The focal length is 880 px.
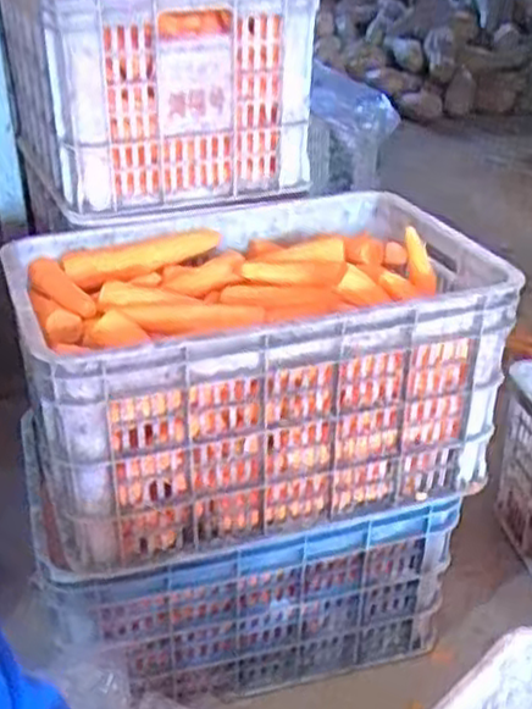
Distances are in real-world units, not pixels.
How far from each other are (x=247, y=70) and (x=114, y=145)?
8.37 inches

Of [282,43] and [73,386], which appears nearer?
[73,386]

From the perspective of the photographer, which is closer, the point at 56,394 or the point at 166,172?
the point at 56,394

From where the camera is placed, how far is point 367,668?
1.187m

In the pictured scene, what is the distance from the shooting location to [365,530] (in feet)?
3.511

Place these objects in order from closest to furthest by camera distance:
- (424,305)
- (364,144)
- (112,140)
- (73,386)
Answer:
1. (73,386)
2. (424,305)
3. (112,140)
4. (364,144)

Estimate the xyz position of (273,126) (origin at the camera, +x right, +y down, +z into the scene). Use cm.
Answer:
(1.0, -32.2, 126.5)

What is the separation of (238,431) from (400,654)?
463 millimetres

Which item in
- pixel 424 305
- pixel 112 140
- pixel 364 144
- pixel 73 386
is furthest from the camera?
pixel 364 144

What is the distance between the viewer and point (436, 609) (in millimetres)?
1179

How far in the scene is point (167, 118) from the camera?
3.972 ft

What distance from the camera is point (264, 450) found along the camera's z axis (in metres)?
0.965

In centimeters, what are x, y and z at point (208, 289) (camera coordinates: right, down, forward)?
(-7.1, -7.9, 108.3)

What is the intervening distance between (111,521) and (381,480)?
0.324m

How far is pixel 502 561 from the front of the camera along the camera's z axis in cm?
146.4

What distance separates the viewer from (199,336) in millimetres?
865

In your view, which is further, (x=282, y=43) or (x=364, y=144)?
(x=364, y=144)

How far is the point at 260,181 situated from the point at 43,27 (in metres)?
0.358

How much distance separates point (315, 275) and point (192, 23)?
1.192ft

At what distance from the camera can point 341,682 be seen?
46.12 inches

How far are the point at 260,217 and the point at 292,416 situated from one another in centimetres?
40.0

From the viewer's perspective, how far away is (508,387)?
1.337 metres

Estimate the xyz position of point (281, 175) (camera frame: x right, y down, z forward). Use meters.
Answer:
(0.021, -0.259, 1.292)
